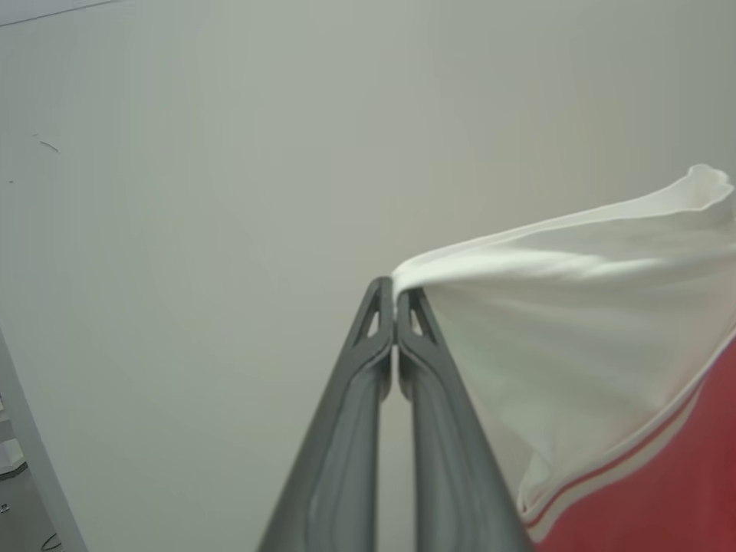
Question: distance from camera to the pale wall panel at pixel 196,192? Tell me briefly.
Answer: Roughly 353mm from the viewpoint.

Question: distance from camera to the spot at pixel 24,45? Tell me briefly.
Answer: Roughly 307mm from the viewpoint.

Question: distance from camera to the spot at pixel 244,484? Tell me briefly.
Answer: Roughly 447mm from the viewpoint.

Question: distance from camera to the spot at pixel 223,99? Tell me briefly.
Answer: Roughly 349mm from the viewpoint.

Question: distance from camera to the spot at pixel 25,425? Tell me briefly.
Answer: Roughly 290mm from the viewpoint.

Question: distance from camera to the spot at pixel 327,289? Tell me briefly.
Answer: Roughly 412mm from the viewpoint.

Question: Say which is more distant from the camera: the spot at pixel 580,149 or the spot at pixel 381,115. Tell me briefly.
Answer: Probably the spot at pixel 580,149.

